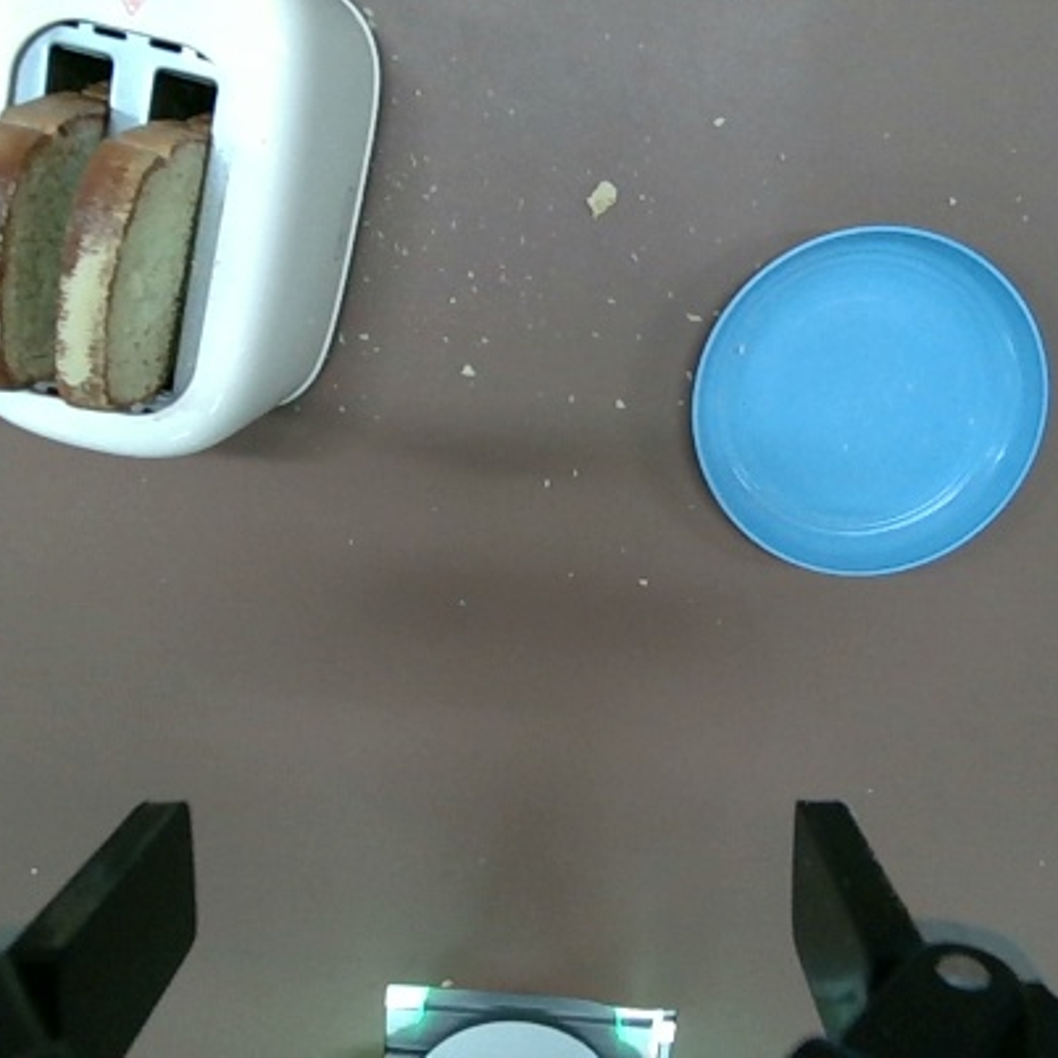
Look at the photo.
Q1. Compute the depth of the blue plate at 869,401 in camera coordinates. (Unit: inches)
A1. 23.0 in

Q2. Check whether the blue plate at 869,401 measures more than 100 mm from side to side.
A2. Yes

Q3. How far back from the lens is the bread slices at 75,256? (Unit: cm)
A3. 34.1 cm

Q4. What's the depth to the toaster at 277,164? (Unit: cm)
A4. 40.7 cm

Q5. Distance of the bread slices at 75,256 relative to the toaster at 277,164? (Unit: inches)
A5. 3.8 in

